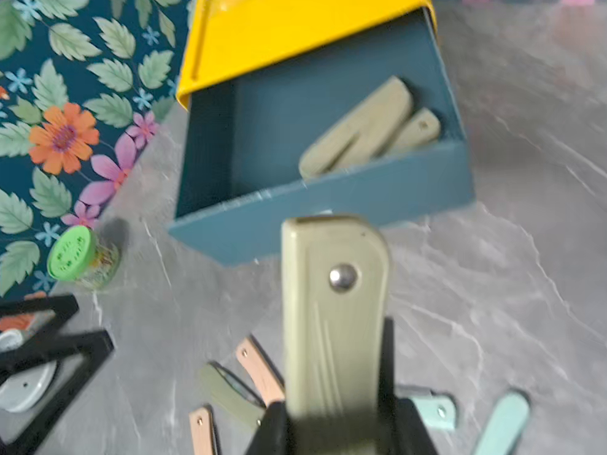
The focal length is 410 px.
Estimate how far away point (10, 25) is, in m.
0.55
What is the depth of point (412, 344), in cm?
37.6
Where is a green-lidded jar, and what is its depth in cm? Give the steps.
Pixel: (83, 262)
Edge pixels: (52, 248), (117, 266)
Apparent size = √((117 − 52)² + (266 − 248)²) = 67 px
Real size ≈ 8.6 cm
Distance = focal length × real size / apparent size = 410 × 8.6 / 67 = 52.6 cm
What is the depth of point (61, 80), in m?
0.61
